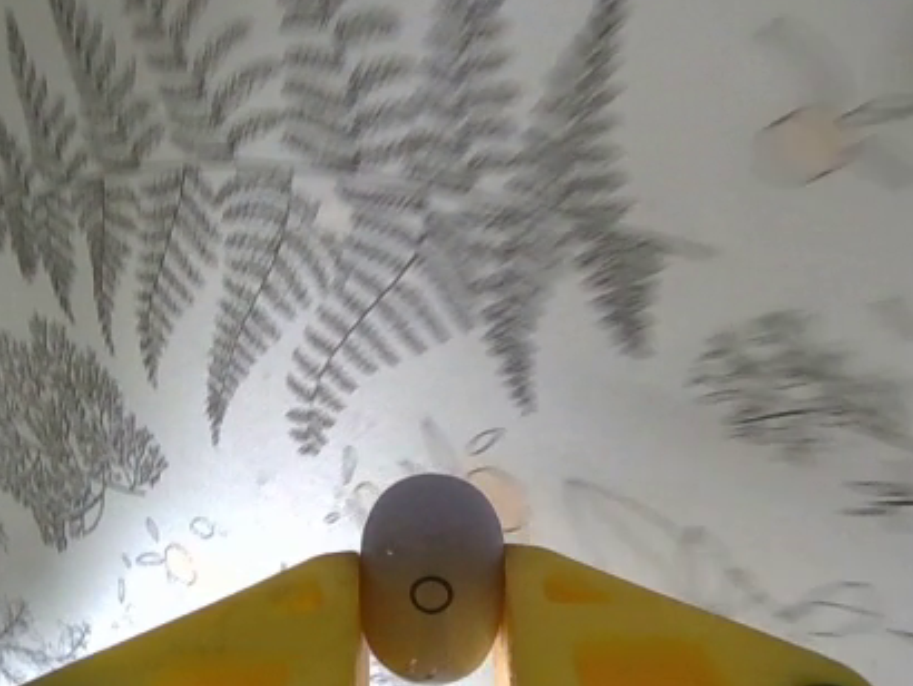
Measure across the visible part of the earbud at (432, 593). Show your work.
Actual size ≈ 2.1 cm
Endpoints: (432, 475), (432, 682)
Apparent size = 682 - 475 = 207 px
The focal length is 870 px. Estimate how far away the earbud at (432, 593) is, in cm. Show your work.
Depth = focal length × actual size / apparent size = 870 × 2.1 / 207 = 8.8 cm
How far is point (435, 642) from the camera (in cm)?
8.7
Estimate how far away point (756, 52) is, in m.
0.096
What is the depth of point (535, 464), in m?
0.125
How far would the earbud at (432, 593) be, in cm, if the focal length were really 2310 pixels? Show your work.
Depth = focal length × actual size / apparent size = 2310 × 2.1 / 207 = 23.4 cm
